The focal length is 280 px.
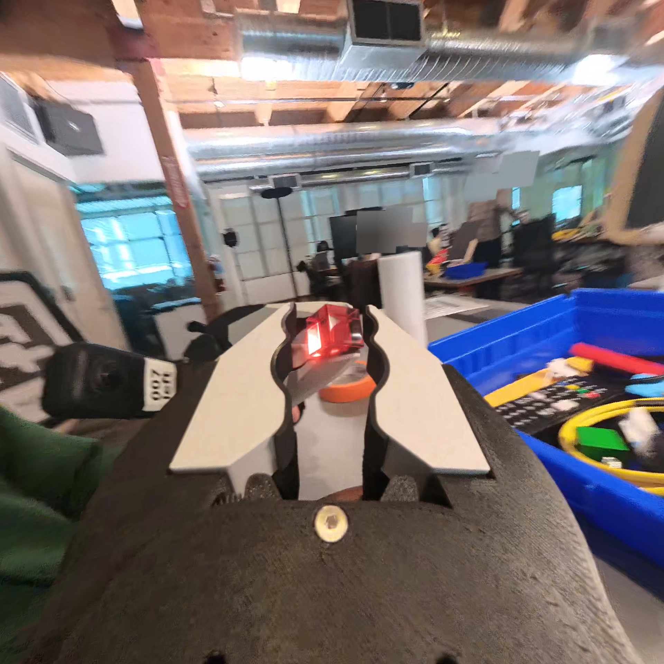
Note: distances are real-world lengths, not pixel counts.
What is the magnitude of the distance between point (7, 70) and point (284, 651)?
401.4 cm

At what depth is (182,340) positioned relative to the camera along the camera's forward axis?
12.455 feet

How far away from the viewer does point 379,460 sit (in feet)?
0.244

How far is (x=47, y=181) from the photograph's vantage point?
2.985m

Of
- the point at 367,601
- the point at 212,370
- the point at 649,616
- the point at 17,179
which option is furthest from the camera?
the point at 17,179

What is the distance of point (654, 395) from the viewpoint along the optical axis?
0.269 metres

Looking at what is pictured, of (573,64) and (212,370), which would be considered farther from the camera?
(573,64)

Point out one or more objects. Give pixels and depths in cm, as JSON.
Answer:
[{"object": "orange tape roll", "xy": [344, 391], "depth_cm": 39.2}, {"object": "white paper roll", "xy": [402, 287], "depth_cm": 47.8}, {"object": "green sleeve", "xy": [36, 485], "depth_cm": 27.7}, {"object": "cube", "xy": [332, 332], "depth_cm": 14.8}]

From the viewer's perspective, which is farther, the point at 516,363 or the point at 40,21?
the point at 40,21

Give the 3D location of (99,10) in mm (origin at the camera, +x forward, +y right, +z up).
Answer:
(2200, -1837, 2536)

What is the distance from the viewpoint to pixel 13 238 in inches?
91.53

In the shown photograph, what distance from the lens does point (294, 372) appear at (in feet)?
0.531

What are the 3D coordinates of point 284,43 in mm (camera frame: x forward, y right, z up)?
(2120, -362, 2199)

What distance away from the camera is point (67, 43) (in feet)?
7.176

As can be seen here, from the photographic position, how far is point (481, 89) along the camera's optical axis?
177.00 inches

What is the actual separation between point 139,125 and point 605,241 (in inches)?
232.96

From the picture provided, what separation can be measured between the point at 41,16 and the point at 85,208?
2.339 metres

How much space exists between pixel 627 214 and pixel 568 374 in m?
0.353
